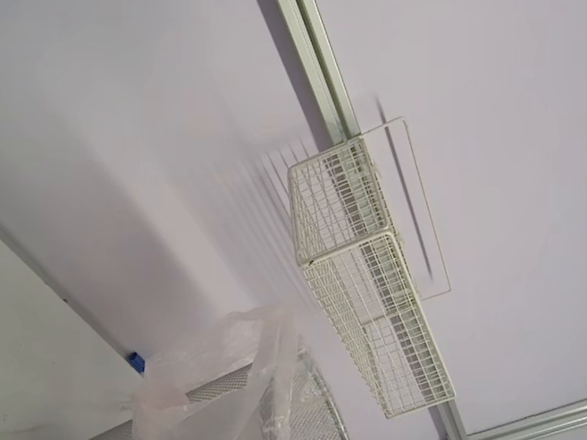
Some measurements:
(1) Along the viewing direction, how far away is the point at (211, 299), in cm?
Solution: 68.3
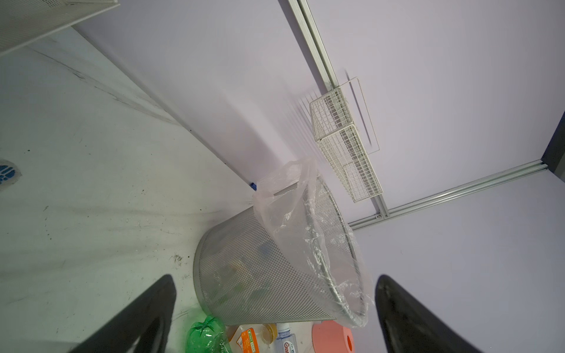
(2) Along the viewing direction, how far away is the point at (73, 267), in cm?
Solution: 26.4
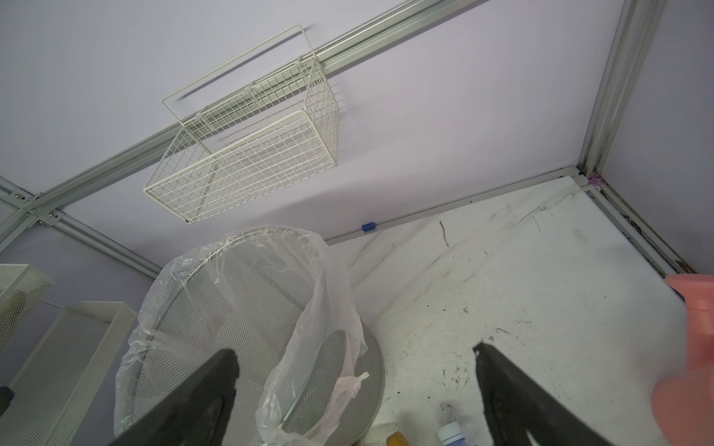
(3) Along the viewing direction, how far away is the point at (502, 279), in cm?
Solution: 46.4
